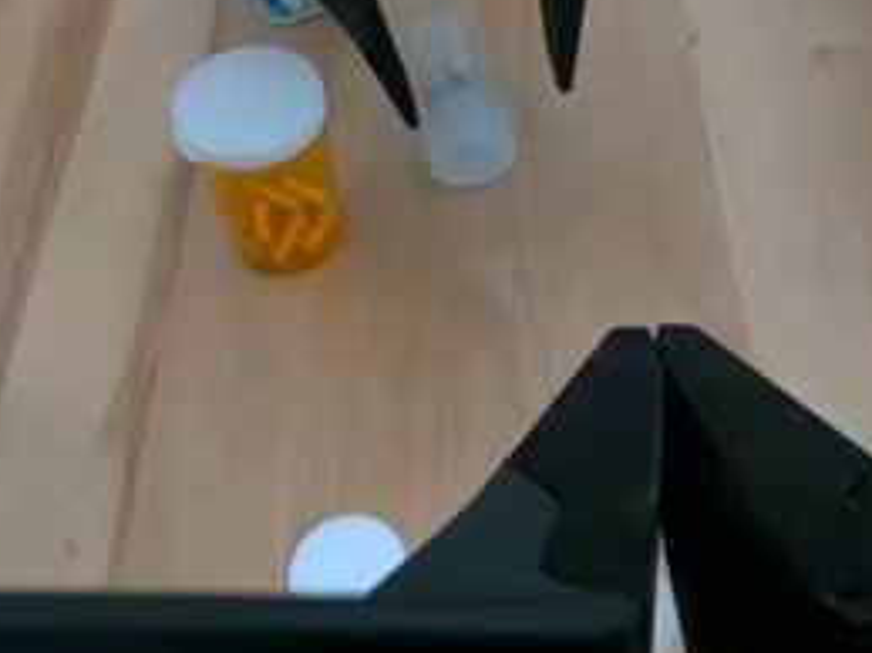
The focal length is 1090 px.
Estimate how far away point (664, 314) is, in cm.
35.5
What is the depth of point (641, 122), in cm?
40.8
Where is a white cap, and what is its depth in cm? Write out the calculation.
Location: (250, 106)
Edges: (173, 107), (324, 107)
Span in pixels = 324 - 173 = 151 px
True span ≈ 4.5 cm
Distance = focal length * true span / span in pixels = 1090 * 4.5 / 151 = 32.5 cm
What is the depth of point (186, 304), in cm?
35.7
